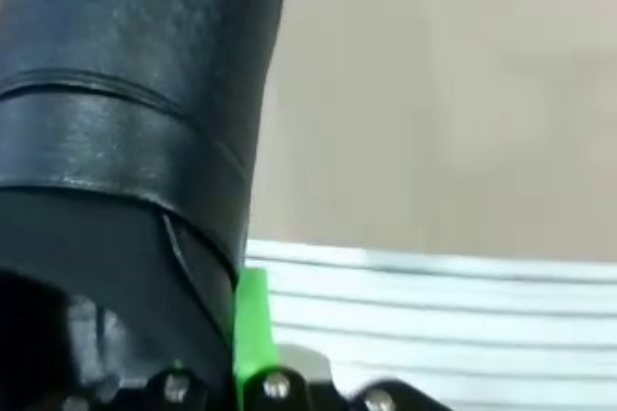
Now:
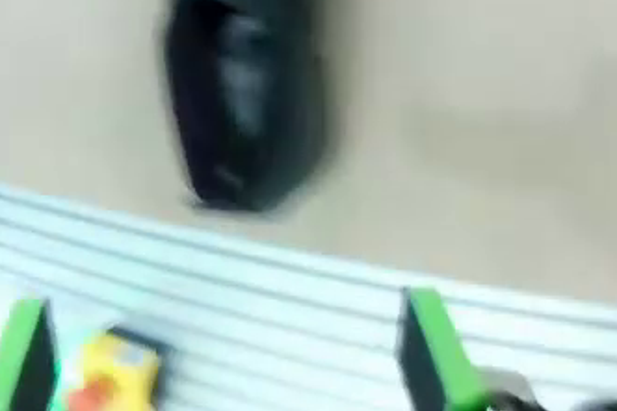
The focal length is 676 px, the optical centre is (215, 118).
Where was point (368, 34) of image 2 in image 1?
hidden
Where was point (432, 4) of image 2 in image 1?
hidden
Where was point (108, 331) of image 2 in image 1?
out of view
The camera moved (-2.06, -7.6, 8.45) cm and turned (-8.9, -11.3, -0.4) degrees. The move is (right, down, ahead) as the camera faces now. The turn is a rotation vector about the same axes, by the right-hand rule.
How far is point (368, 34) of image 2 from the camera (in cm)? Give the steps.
Match in image 1: hidden, so can't triangulate
Depth by eye: about 35.4 cm
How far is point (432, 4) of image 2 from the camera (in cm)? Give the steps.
Match in image 1: hidden, so can't triangulate
Depth by eye: about 33.3 cm
